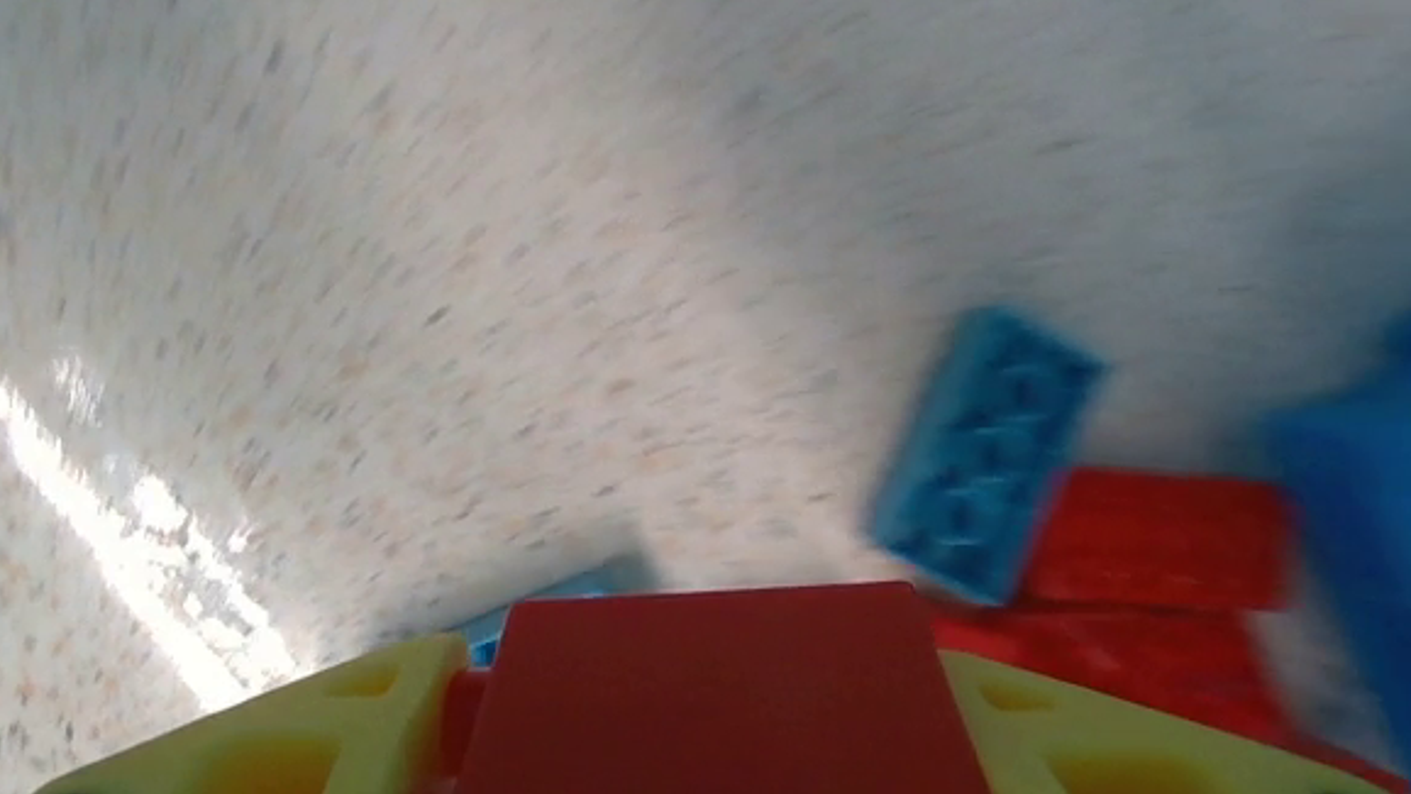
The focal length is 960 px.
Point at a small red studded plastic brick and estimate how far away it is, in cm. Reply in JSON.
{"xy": [718, 746], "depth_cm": 7.1}
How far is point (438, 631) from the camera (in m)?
0.230
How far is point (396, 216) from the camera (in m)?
0.231
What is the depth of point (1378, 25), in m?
0.258
